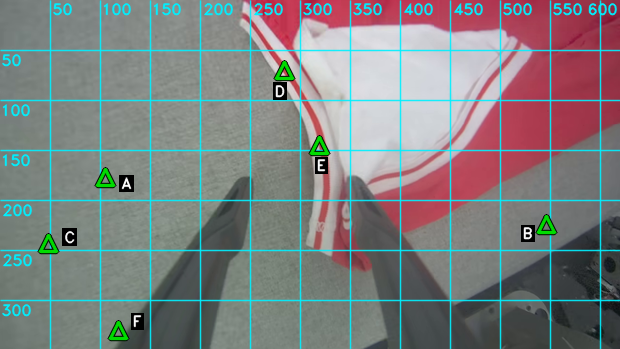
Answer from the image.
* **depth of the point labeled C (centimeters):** 13.4
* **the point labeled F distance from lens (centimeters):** 13.2
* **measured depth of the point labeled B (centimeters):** 16.9
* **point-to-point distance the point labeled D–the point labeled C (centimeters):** 17.8
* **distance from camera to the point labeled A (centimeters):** 13.8
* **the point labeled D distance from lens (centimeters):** 14.7
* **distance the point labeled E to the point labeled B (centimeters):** 18.0
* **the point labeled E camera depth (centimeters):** 13.7
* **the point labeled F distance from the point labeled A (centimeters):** 9.1
